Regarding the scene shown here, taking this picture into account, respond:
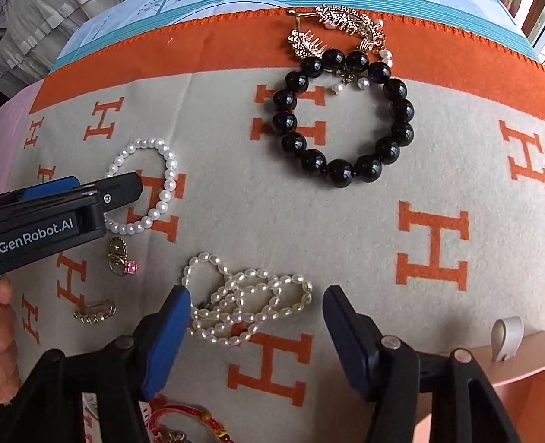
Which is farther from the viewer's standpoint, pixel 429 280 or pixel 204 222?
pixel 204 222

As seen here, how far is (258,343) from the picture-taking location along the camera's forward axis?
133mm

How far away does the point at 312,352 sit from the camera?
0.414 feet

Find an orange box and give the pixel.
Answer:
(515, 390)

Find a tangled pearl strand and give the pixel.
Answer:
(247, 304)

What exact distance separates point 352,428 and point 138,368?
125 millimetres

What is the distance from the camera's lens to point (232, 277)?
142mm

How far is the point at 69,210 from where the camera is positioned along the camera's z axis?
3.40 inches

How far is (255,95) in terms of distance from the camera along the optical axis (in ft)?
0.529

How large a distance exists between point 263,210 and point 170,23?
0.234 m

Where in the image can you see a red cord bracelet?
[187,440]

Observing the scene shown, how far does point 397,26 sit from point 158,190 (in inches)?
8.82

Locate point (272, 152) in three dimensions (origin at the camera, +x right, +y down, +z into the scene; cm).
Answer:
(0.0, -4.0, 15.1)

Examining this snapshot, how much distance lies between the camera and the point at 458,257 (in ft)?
0.388

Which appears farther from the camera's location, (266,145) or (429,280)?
(266,145)

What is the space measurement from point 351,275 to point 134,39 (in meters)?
0.306

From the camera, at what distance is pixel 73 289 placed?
167 mm

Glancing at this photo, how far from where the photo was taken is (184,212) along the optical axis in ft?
0.511

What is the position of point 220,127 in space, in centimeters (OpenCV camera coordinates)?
(-3.3, -6.1, 16.2)

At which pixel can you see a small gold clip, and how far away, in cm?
[94,312], 15.6 cm
